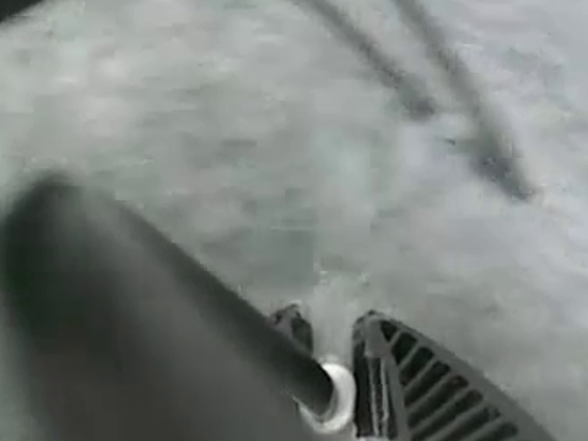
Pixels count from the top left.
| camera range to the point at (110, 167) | 21.9 centimeters |
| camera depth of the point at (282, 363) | 11.3 centimeters |
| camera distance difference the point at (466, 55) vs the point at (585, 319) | 3.4 centimeters |
